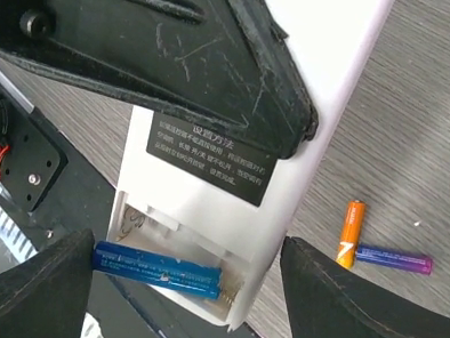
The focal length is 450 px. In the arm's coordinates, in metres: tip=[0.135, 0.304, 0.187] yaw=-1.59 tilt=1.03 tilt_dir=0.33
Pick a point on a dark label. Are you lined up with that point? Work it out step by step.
Dark label: at (240, 169)
Going straight down, the gripper lands at: (186, 243)
Gap right in the image ≈ 0.029 m
Gap up in the image ≈ 0.021 m
Image right, in the arm's axes = (cos(yaw), sin(yaw)) = (cos(-1.59), sin(-1.59)) = (-0.019, -1.000)
Image up, in the arm's axes = (-sin(yaw), cos(yaw)) = (1.000, -0.019)
Move = gap right × image right + gap up × image up = 0.029 × (-0.019, -1.000) + 0.021 × (1.000, -0.019) = (0.020, -0.029) m
Target = tip + move = (0.135, 0.304) + (0.020, -0.029) = (0.155, 0.275) m
Distance to move = √(0.020² + (-0.029)²) = 0.035 m
Lined up (within 0.02 m)? 0.035 ≥ 0.02, so no
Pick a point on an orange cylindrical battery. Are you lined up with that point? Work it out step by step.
Orange cylindrical battery: at (356, 209)
Going straight down, the gripper lands at: (186, 243)
Gap right in the image ≈ 0.025 m
Gap up in the image ≈ 0.013 m
Image right, in the arm's axes = (cos(yaw), sin(yaw)) = (cos(-1.59), sin(-1.59)) = (-0.019, -1.000)
Image up, in the arm's axes = (-sin(yaw), cos(yaw)) = (1.000, -0.019)
Move = gap right × image right + gap up × image up = 0.025 × (-0.019, -1.000) + 0.013 × (1.000, -0.019) = (0.013, -0.025) m
Target = tip + move = (0.135, 0.304) + (0.013, -0.025) = (0.148, 0.279) m
Distance to move = √(0.013² + (-0.025)²) = 0.028 m
Lined up (within 0.02 m)? 0.028 ≥ 0.02, so no
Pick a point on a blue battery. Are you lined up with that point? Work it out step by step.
Blue battery: at (120, 260)
Going straight down, the gripper lands at: (186, 243)
Gap right in the image ≈ -0.014 m
Gap up in the image ≈ -0.005 m
Image right, in the arm's axes = (cos(yaw), sin(yaw)) = (cos(-1.59), sin(-1.59)) = (-0.019, -1.000)
Image up, in the arm's axes = (-sin(yaw), cos(yaw)) = (1.000, -0.019)
Move = gap right × image right + gap up × image up = -0.014 × (-0.019, -1.000) + (-0.005) × (1.000, -0.019) = (-0.005, 0.014) m
Target = tip + move = (0.135, 0.304) + (-0.005, 0.014) = (0.130, 0.318) m
Distance to move = √((-0.005)² + 0.014²) = 0.015 m
Lined up (within 0.02 m)? 0.015 < 0.02, so yes
